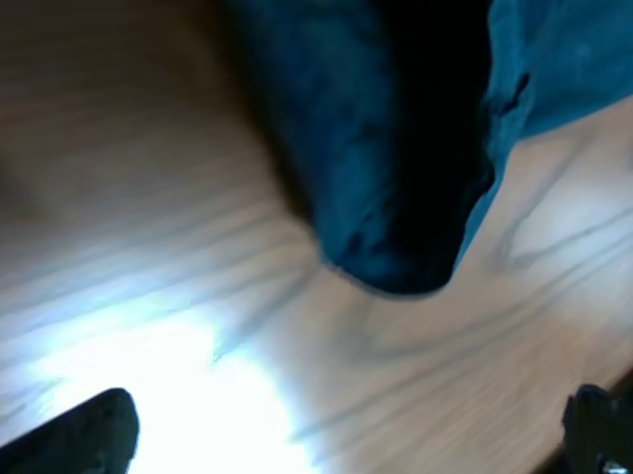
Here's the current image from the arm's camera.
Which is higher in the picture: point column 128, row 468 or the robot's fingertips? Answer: In the picture, the robot's fingertips appear higher than point column 128, row 468.
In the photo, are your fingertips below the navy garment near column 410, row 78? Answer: Yes.
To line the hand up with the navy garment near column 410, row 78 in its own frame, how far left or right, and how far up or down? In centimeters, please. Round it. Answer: Move the gripper 2 cm right and 5 cm up.
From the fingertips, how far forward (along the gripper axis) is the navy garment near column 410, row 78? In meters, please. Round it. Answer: Approximately 0.12 m.
